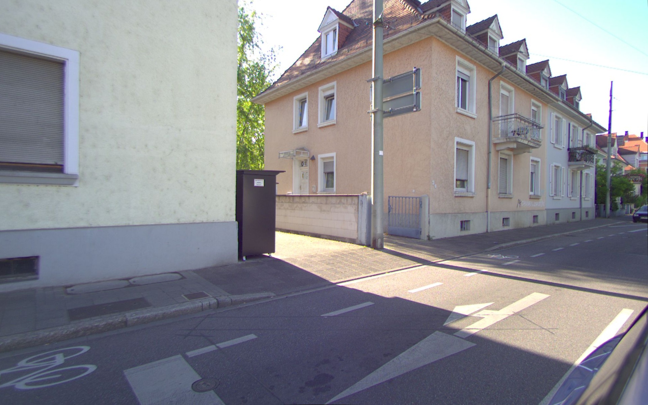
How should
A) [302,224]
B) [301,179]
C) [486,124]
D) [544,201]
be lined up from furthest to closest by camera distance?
[544,201] → [301,179] → [486,124] → [302,224]

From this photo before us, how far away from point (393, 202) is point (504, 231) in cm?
552

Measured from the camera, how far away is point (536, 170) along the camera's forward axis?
1974cm

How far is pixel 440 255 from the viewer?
9.20m

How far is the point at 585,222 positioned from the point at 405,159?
16345 mm

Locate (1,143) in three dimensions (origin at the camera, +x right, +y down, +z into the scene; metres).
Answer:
(-4.72, -0.79, 4.98)

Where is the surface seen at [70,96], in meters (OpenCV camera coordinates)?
(-3.98, -1.58, 5.35)

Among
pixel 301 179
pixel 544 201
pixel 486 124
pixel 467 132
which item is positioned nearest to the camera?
pixel 467 132

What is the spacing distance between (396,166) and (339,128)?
3785 millimetres

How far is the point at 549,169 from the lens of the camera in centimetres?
2052

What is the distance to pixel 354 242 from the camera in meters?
10.1

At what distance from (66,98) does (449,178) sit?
11.8 meters

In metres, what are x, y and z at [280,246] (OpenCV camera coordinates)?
(-1.10, 1.29, 9.44)

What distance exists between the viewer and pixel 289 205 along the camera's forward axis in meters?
13.0

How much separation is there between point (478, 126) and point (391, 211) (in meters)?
5.31

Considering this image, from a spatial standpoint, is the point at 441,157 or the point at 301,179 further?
the point at 301,179

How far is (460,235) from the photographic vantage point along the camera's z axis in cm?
1286

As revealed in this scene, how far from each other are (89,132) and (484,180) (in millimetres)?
14502

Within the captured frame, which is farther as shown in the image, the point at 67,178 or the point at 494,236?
the point at 494,236

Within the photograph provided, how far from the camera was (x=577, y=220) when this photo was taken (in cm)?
2340

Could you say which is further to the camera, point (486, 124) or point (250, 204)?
point (486, 124)

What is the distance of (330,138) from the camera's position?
16240mm

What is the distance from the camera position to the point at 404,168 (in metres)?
13.0
